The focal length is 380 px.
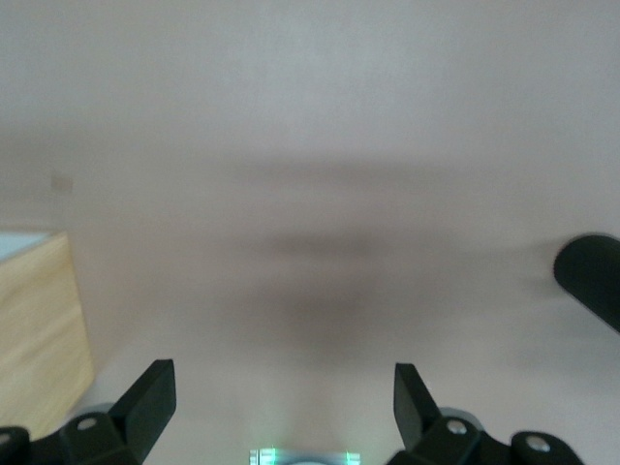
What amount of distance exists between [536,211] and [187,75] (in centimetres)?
48.6

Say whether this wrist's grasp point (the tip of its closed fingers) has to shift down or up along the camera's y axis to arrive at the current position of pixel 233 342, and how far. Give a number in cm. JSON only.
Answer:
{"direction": "down", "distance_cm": 11.0}

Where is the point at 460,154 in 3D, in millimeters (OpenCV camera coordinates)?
(190, -102, 480)

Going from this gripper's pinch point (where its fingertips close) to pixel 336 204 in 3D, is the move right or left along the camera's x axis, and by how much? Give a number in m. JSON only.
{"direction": "right", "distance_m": 0.043}

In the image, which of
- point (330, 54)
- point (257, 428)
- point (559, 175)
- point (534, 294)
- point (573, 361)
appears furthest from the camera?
point (257, 428)

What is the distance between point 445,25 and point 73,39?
17.51 inches

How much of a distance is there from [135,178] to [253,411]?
0.42m

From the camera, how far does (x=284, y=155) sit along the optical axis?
48.7cm

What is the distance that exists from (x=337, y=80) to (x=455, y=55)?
14.3 cm

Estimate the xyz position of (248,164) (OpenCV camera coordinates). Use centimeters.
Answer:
(-8.4, -9.2, 49.2)

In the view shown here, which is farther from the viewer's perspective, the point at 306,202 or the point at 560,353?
the point at 560,353

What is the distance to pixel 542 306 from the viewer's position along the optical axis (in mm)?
547

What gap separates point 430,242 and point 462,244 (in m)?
0.04

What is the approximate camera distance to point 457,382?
59.6cm

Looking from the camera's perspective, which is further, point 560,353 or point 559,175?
point 560,353

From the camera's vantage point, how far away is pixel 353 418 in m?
0.63

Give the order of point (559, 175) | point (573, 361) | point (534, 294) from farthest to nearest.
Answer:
point (573, 361) → point (534, 294) → point (559, 175)

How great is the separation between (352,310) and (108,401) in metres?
0.45

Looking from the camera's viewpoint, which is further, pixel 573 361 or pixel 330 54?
pixel 573 361

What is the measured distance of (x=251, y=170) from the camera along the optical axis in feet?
1.63

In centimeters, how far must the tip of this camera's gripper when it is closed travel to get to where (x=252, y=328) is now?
42.9

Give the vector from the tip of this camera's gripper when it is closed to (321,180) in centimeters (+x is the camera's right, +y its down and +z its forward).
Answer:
(2.2, -13.0, 33.3)

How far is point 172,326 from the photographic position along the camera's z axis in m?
0.58

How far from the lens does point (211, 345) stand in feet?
1.93

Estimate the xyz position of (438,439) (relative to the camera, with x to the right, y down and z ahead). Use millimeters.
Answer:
(34, 55, 100)

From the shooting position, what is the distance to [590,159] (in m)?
0.48

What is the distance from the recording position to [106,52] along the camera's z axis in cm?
45.4
